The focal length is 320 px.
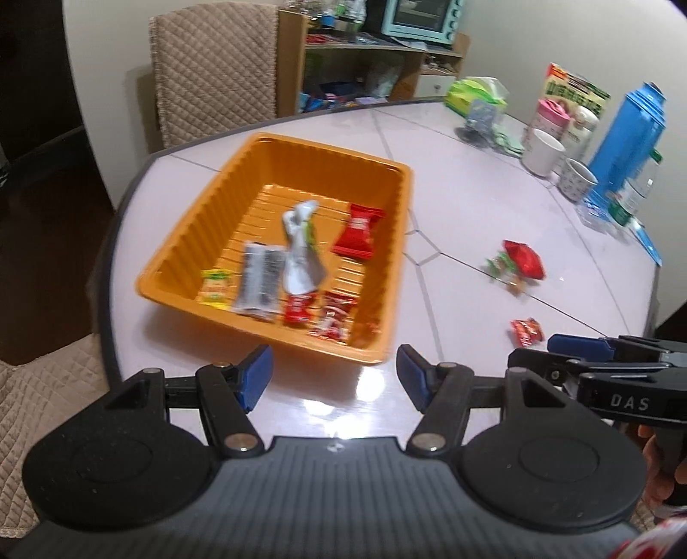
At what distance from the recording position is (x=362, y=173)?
39.5 cm

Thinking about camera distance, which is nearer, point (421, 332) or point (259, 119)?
point (421, 332)

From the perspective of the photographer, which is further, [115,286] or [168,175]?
[168,175]

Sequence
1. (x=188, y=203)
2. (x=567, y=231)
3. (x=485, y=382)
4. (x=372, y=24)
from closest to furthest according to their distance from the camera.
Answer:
(x=485, y=382) → (x=188, y=203) → (x=567, y=231) → (x=372, y=24)

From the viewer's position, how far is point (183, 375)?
0.846 feet

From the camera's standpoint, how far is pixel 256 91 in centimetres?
99.5

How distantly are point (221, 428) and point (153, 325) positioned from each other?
0.884 feet

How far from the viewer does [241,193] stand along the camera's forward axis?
36.5cm

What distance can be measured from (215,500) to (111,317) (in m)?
0.320

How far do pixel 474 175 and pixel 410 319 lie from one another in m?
0.354

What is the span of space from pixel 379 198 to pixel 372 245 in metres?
0.082

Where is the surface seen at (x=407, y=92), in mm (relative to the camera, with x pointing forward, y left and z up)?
(1254, -322, 805)

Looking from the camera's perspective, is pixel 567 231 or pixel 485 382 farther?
pixel 567 231

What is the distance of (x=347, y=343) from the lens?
0.291 metres

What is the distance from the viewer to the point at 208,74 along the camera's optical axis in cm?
85.5

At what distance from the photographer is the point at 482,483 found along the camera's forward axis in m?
0.044

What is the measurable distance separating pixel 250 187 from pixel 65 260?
4.650ft

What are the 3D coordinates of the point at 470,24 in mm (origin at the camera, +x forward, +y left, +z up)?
(1069, -634, 1163)

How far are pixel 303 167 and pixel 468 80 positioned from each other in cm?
60.2

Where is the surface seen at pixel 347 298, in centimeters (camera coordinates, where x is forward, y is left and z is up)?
(31.4, -1.1, -2.6)

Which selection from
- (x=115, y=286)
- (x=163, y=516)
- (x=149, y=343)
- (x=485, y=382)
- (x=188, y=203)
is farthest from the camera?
(x=188, y=203)

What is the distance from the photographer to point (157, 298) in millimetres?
227

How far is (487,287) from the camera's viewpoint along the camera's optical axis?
1.211 feet
